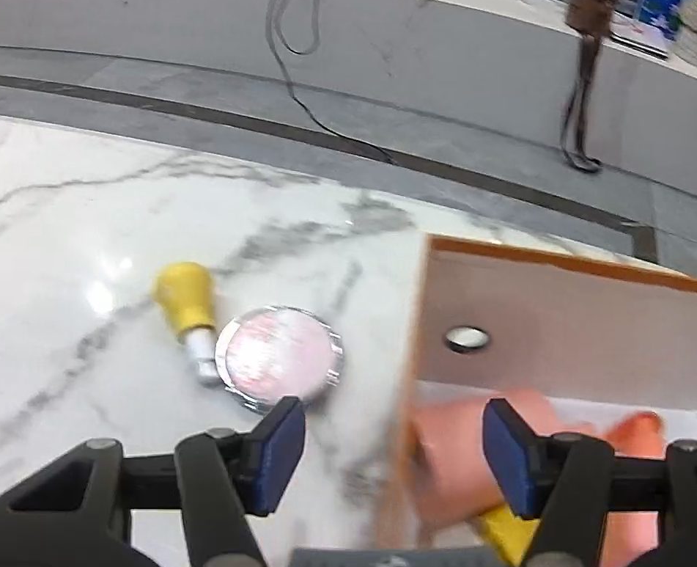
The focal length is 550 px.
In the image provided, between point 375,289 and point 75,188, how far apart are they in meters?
0.280

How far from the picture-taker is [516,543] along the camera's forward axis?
237mm

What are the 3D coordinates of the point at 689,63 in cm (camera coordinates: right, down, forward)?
(77.7, -51.2, 101.6)

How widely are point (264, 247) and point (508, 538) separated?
0.255 meters

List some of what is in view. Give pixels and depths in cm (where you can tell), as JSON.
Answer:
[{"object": "desk", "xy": [1, 240], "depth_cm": 38.9}, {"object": "bulb toy", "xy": [185, 300], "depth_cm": 31.9}, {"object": "compact mirror", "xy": [280, 359]}]

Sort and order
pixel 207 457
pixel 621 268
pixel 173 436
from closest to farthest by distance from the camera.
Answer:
1. pixel 207 457
2. pixel 621 268
3. pixel 173 436

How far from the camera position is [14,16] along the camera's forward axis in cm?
151.4

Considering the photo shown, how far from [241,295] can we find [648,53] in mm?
1099

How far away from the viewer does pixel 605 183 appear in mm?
1163

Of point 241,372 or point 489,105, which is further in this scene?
point 489,105

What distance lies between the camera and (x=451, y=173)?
1.149 metres

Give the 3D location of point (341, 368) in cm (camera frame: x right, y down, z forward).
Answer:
(-0.5, 5.1, 32.7)

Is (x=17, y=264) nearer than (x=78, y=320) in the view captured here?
No

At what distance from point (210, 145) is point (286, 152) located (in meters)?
0.178

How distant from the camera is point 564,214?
107.9cm

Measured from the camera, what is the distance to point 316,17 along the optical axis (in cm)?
121.3

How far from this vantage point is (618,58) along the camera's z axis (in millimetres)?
1016

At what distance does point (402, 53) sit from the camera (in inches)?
47.64
